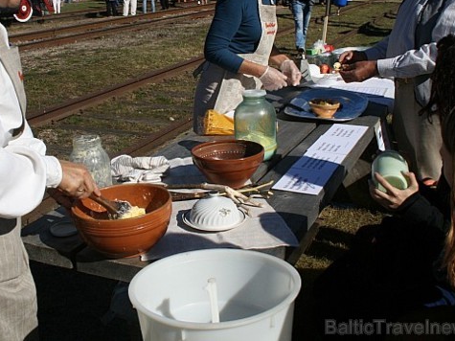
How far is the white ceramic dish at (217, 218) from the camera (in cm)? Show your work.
Endpoints: (181, 216), (245, 216)
Physical size ≈ 23.5 cm
Apparent size = 245 - 181 = 64 px
Focal length ≈ 580 px
Distance = focal length * physical size / apparent size = 580 * 23.5 / 64 = 213.0 cm
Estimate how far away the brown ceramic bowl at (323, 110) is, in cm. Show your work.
Endpoints: (309, 103), (340, 106)
Physical size ≈ 20.4 cm
Apparent size = sqrt((340 - 309)^2 + (106 - 103)^2) = 31 px
Distance = focal length * physical size / apparent size = 580 * 20.4 / 31 = 381.7 cm
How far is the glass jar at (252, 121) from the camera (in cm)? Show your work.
Endpoints: (264, 90), (264, 161)
Physical size ≈ 35.6 cm
Apparent size = 161 - 90 = 71 px
Distance = focal length * physical size / apparent size = 580 * 35.6 / 71 = 290.8 cm
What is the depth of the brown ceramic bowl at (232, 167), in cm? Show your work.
Endpoints: (191, 156), (264, 156)
Physical size ≈ 31.9 cm
Apparent size = 264 - 191 = 73 px
Distance = focal length * physical size / apparent size = 580 * 31.9 / 73 = 253.5 cm
